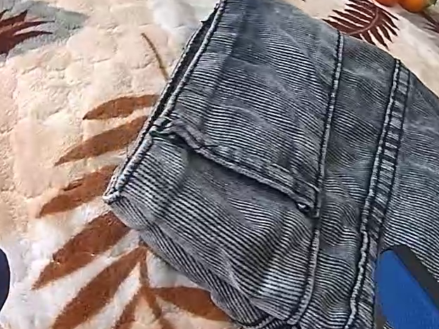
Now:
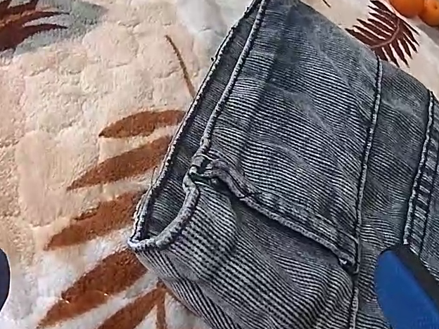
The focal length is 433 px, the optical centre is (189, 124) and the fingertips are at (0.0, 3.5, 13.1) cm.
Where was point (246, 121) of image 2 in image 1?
[210, 89]
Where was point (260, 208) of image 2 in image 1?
[215, 158]
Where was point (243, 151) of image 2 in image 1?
[206, 114]
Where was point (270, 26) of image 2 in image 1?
[232, 11]
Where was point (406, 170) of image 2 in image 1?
[371, 130]
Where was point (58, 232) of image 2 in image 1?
[48, 201]
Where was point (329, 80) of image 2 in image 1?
[289, 52]
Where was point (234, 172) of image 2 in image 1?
[192, 129]
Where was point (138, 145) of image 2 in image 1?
[118, 125]
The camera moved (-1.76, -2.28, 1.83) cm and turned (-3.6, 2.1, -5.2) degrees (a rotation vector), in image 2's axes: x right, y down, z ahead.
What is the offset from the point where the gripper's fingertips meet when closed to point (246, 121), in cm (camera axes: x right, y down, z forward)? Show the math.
Same point in image 1: (210, 89)
Lens distortion: small
Corrected for the turn = (210, 89) rotated by (3.6, -2.1, 5.2) degrees = (199, 63)
Disparity in y = 63 - 121 = -58 px
Pixels from centre = 63 - 124 = -61 px
Depth = (focal length × move down - pixels from centre × move ahead) / disparity = (433 × (-2.28) - (-61) × 1.83) / (-58) = (-987.24 - (-111.63)) / (-58) = -875.61 / (-58) = 15.1 cm
Right of the camera = (x - centre x) × depth / focal length = (246 - 189) × 15.1 / 433 = 2.0 cm
Down from the camera = (y - centre y) × depth / focal length = (121 - 124) × 15.1 / 433 = -0.1 cm
From the fingertips = (right, down, depth) - fingertips = (2.0, -0.1, 15.1) - (0.0, 3.5, 13.1) = (2.0, -3.6, 2.0) cm
If I closed now, would that point be between the fingertips? no
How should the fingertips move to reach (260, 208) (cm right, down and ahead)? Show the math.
Same point in image 1: (215, 158)
Lens distortion: small
Corrected for the turn = (215, 158) rotated by (3.6, -2.1, 5.2) degrees = (197, 132)
Disparity in y = 132 - 208 = -76 px
Pixels from centre = 132 - 124 = 8 px
Depth = (focal length × move down - pixels from centre × move ahead) / disparity = (433 × (-2.28) - 8 × 1.83) / (-76) = (-987.24 - 14.64) / (-76) = -1001.88 / (-76) = 13.2 cm
Right of the camera = (x - centre x) × depth / focal length = (260 - 189) × 13.2 / 433 = 2.2 cm
Down from the camera = (y - centre y) × depth / focal length = (208 - 124) × 13.2 / 433 = 2.6 cm
From the fingertips = (right, down, depth) - fingertips = (2.2, 2.6, 13.2) - (0.0, 3.5, 13.1) = (2.2, -0.9, 0.1) cm
If I closed now, would that point be between the fingertips? maybe
